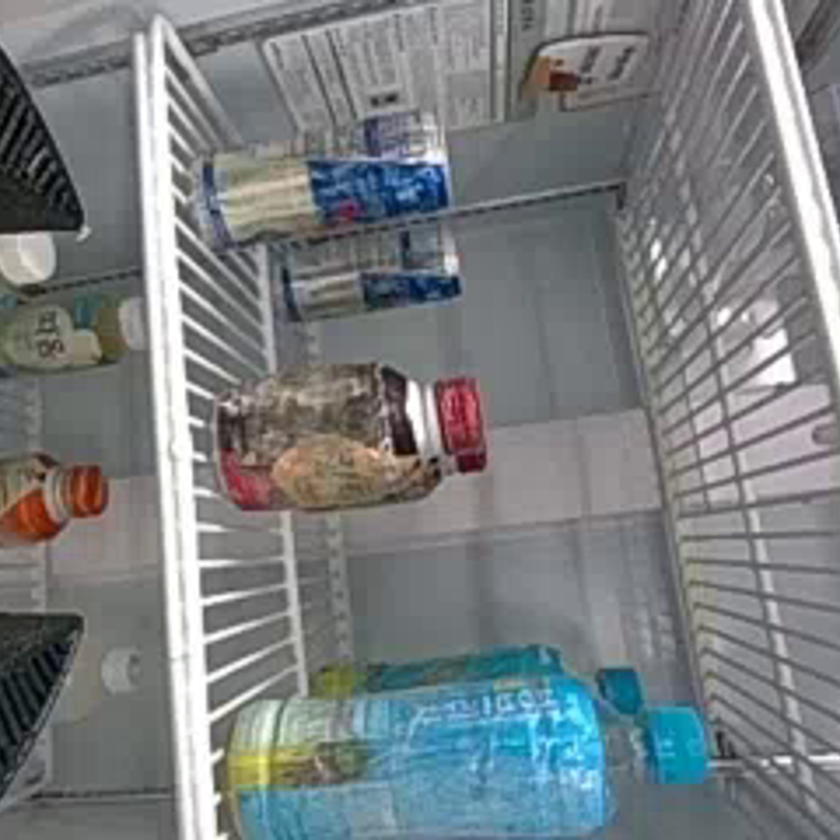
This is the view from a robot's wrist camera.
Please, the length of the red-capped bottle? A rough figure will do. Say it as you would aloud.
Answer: Thirteen centimetres.
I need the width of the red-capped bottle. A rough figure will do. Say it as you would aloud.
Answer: Seven centimetres.
